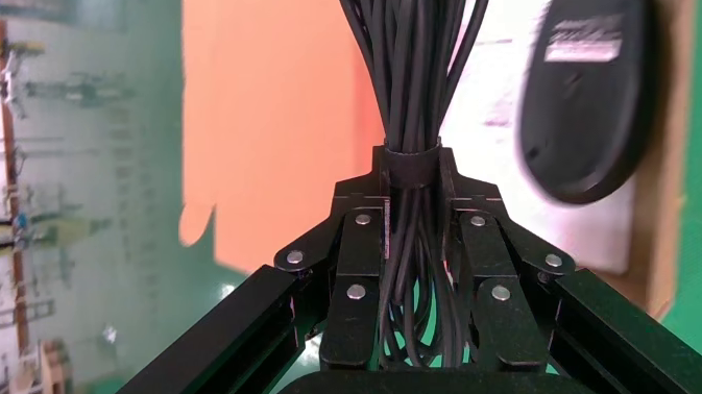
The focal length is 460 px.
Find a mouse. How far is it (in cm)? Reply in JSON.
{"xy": [586, 92], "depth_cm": 21.0}
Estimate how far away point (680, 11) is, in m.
0.196
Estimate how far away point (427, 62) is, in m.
0.137
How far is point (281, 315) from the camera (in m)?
0.097
